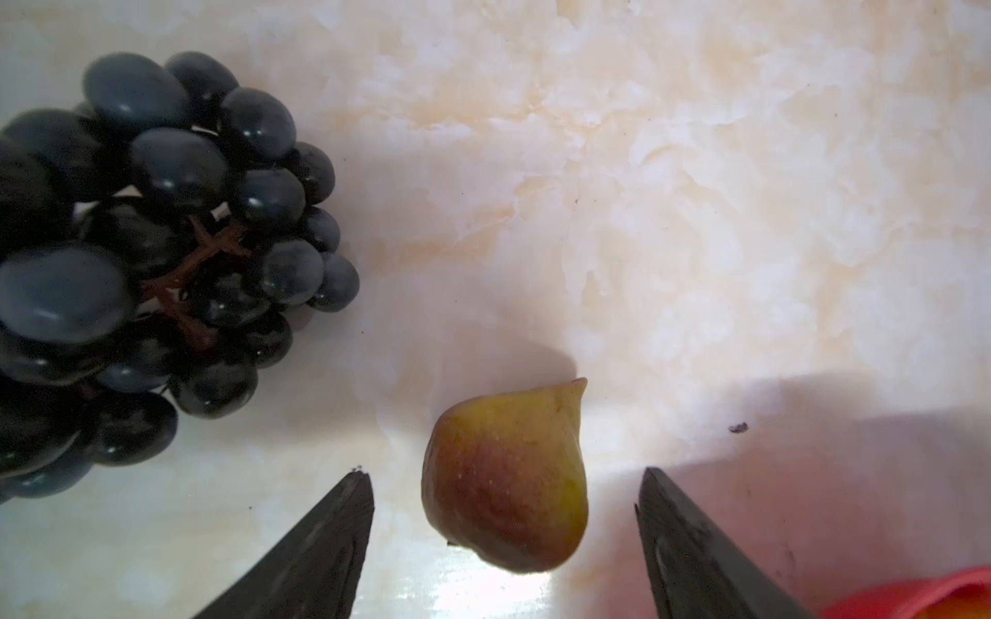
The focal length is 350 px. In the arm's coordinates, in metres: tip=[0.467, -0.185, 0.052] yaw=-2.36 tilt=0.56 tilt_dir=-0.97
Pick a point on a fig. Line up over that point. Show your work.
Fig: pixel (510, 427)
Spot straight below the gripper: (500, 492)
Gap right in the image: about 0.002 m
Gap up in the image: about 0.018 m
Image right, in the arm's axes = (cos(yaw), sin(yaw)) = (cos(-2.36), sin(-2.36)) = (-0.710, -0.704)
Image up, in the arm's axes = (-sin(yaw), cos(yaw)) = (0.704, -0.710)
Move = gap right * image right + gap up * image up = 0.002 * (-0.710, -0.704) + 0.018 * (0.704, -0.710) = (0.011, -0.014) m
New position = tip + move = (0.467, -0.185) + (0.011, -0.014) = (0.478, -0.199) m
Length of the move = sqrt(0.011^2 + (-0.014)^2) = 0.018 m
Lined up already (within 0.02 m)? 0.018 < 0.02, so yes
